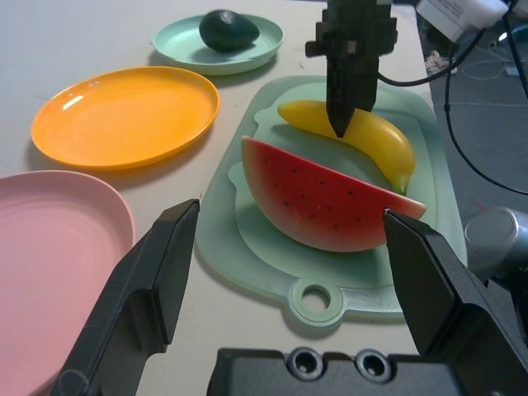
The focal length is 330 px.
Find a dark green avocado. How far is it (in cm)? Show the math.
Pixel: (226, 32)
Opposite edges: (202, 19), (250, 43)
Apparent size = √((250 − 202)² + (43 − 19)²) = 54 px
Real size ≈ 7.3 cm
Depth = focal length × real size ÷ apparent size = 330 × 7.3 ÷ 54 = 44.6 cm
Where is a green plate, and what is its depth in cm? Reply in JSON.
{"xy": [178, 41], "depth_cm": 50.7}
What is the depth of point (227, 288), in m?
0.225
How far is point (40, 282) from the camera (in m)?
0.233
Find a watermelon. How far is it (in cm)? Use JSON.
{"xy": [327, 209], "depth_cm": 21.5}
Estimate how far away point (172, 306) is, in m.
0.094
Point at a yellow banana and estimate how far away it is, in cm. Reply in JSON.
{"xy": [371, 134], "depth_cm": 31.0}
